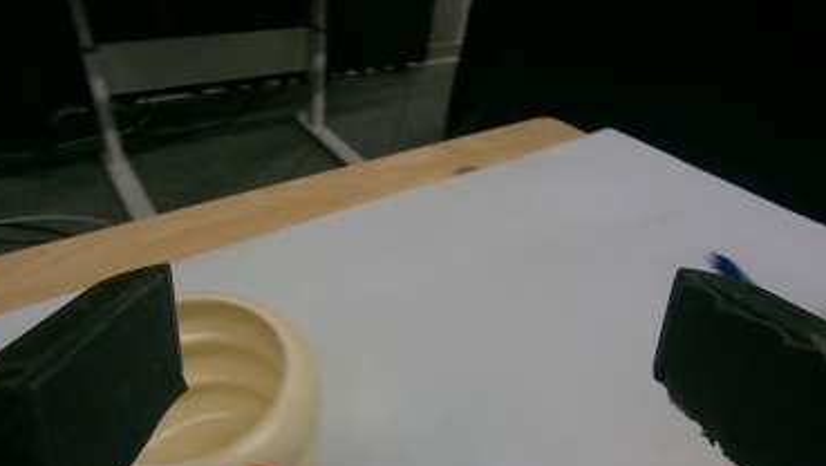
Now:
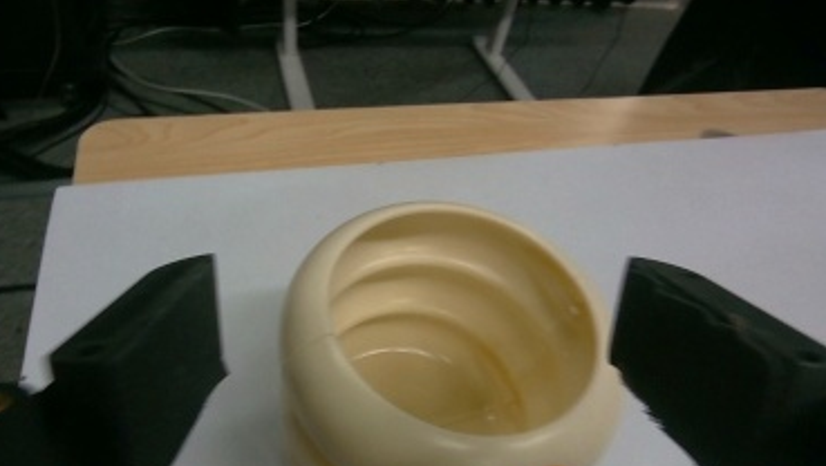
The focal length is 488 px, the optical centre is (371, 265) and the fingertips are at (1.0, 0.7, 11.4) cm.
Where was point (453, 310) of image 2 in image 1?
[227, 373]
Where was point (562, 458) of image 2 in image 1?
[261, 455]
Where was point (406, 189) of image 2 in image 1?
[202, 278]
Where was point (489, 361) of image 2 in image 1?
[263, 404]
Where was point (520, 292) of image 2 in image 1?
[255, 345]
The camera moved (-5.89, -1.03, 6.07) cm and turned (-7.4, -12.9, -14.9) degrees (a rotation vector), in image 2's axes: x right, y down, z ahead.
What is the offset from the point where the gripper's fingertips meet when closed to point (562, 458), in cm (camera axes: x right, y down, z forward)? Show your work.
In image 1: (261, 455)
Lens distortion: small
Corrected for the turn = (261, 455) rotated by (7.4, 12.9, 14.9) degrees = (340, 363)
Shift in x = 340 - 562 = -222 px
Pixels from centre = 340 - 371 = -31 px
Depth = (focal length * move right - pixels from centre * move ahead) / shift = (488 * (-5.89) - (-31) * 6.07) / (-222) = (-2874.32 - (-188.17)) / (-222) = -2686.15 / (-222) = 12.1 cm
Right of the camera = (x - centre x) * depth / focal length = (562 - 371) * 12.1 / 488 = 4.7 cm
Down from the camera = (y - centre y) * depth / focal length = (458 - 265) * 12.1 / 488 = 4.8 cm
From the fingertips = (right, down, depth) - fingertips = (4.7, 4.8, 12.1) - (1.0, 0.7, 11.4) = (3.7, 4.1, 0.7) cm
Would closing now pinch that exact spot? no
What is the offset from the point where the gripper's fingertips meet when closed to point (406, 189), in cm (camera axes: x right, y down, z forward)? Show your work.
In image 1: (202, 278)
Lens distortion: small
Corrected for the turn = (202, 278) rotated by (7.4, 12.9, 14.9) degrees = (326, 188)
Shift in x = 326 - 406 = -80 px
Pixels from centre = 326 - 371 = -45 px
Depth = (focal length * move right - pixels from centre * move ahead) / shift = (488 * (-5.89) - (-45) * 6.07) / (-80) = (-2874.32 - (-273.15)) / (-80) = -2601.17 / (-80) = 32.5 cm
Right of the camera = (x - centre x) * depth / focal length = (406 - 371) * 32.5 / 488 = 2.3 cm
Down from the camera = (y - centre y) * depth / focal length = (189 - 265) * 32.5 / 488 = -5.1 cm
From the fingertips = (right, down, depth) - fingertips = (2.3, -5.1, 32.5) - (1.0, 0.7, 11.4) = (1.3, -5.8, 21.1) cm
Would closing now pinch that exact spot? no
